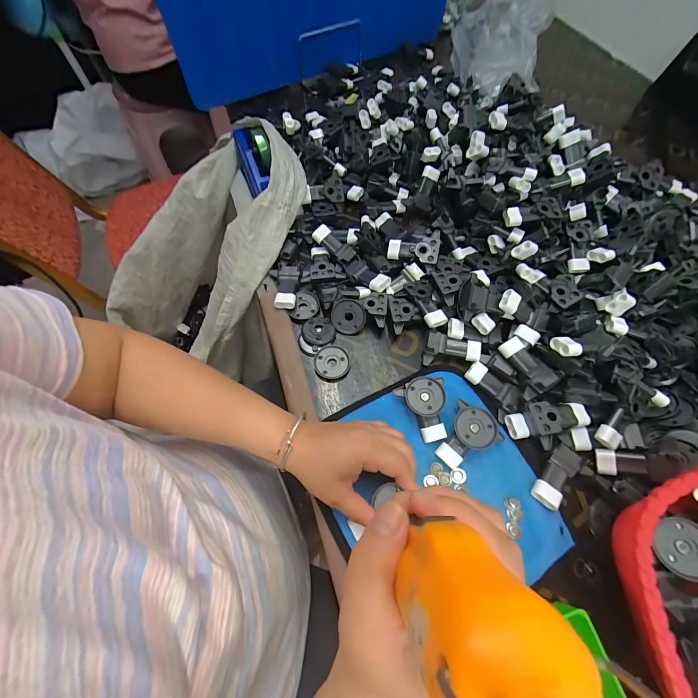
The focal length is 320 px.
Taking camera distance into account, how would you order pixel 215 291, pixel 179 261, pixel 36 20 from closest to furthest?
pixel 215 291 < pixel 179 261 < pixel 36 20

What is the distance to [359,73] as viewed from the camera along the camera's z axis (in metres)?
0.643

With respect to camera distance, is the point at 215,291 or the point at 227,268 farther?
the point at 215,291

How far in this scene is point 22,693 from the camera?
0.454 feet

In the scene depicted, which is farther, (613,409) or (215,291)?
(215,291)

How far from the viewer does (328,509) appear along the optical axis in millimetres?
309

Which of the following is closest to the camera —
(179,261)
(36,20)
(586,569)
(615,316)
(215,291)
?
(586,569)

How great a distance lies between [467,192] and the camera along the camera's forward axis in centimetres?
43.5

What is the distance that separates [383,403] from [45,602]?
28.5 centimetres

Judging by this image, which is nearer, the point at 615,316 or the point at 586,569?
the point at 586,569

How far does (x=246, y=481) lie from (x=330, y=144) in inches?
20.42

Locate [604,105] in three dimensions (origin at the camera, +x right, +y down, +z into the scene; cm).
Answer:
(50.6, -48.0, 63.3)

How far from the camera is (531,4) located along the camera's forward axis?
0.496 m

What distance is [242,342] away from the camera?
0.583 meters

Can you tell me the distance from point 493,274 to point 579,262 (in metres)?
0.111

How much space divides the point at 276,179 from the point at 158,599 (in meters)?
0.428

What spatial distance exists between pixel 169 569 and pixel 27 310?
206 mm

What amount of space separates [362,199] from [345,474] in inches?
15.87

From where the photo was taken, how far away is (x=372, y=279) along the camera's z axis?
41.1cm

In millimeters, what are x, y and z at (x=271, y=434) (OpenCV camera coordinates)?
(-70, 77, 291)

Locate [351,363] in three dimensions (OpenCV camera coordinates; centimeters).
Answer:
(0.3, 1.8, 38.9)

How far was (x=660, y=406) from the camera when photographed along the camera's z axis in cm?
32.9

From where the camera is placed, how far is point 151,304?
667 millimetres
